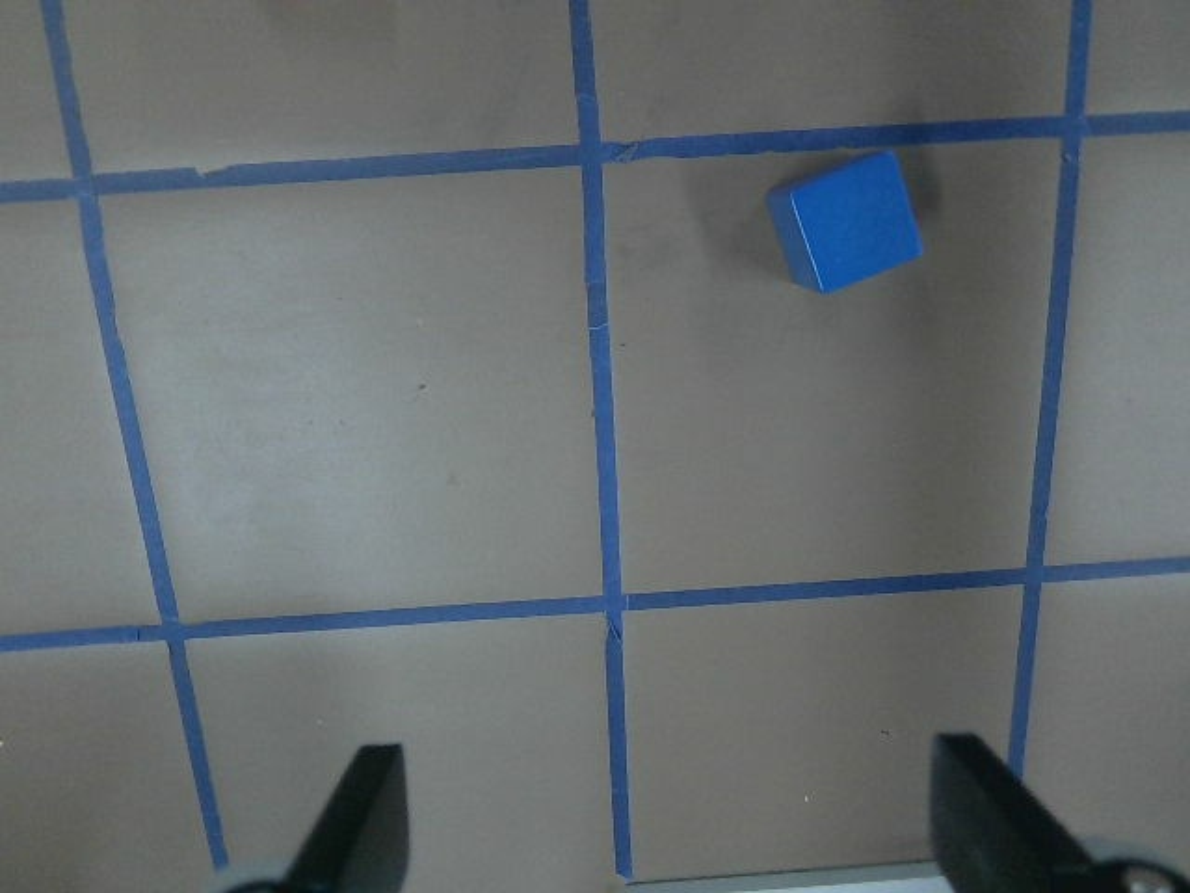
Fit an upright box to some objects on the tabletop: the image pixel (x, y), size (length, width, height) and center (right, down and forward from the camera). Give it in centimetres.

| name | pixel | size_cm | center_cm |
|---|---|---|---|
| blue cube | [850, 224] | [5.5, 5.0, 5.1] | [11.3, -10.5, 40.7] |

